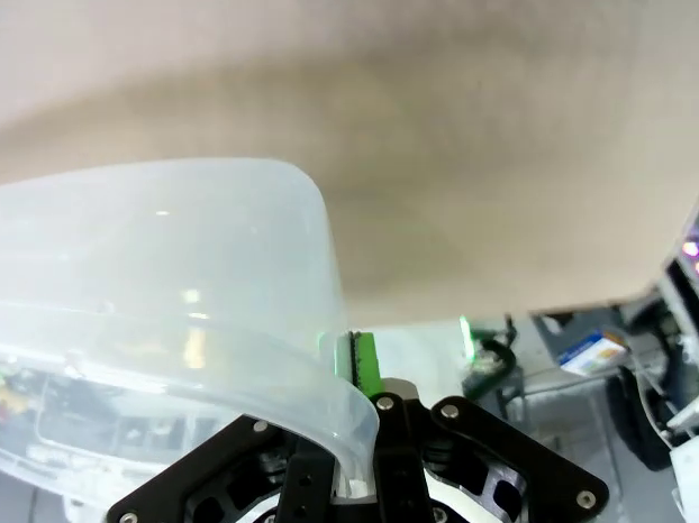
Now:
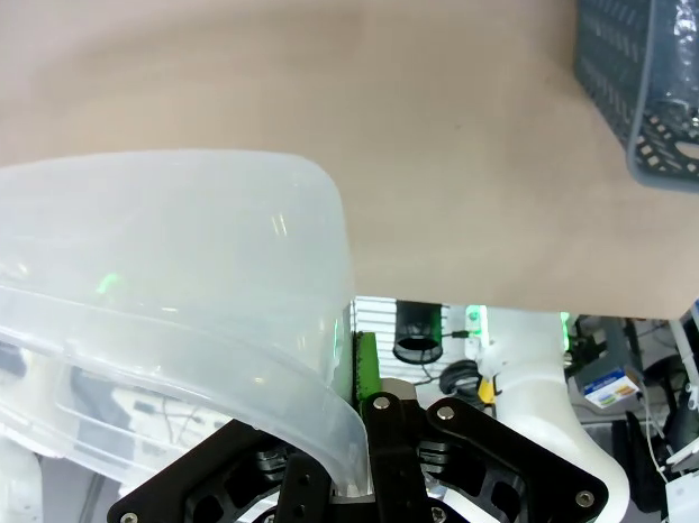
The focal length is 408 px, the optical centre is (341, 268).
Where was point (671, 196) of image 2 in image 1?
[554, 66]
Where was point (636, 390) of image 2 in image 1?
[620, 349]
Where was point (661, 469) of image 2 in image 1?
[662, 434]
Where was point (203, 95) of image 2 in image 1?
out of view
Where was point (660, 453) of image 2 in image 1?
[661, 410]
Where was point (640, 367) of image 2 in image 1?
[620, 322]
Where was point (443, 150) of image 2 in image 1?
[32, 123]
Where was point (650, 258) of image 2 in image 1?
[550, 209]
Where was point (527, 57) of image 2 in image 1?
out of view
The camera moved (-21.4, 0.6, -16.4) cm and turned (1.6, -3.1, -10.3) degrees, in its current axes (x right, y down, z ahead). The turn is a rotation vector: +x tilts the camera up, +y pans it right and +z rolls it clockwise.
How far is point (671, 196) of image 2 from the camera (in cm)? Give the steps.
Same point in image 1: (554, 66)
Lens distortion: too large to triangulate
Depth ≈ 30.5 cm
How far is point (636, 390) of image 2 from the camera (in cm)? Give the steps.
Same point in image 1: (620, 349)
Lens distortion: too large to triangulate
Depth ≈ 130.2 cm
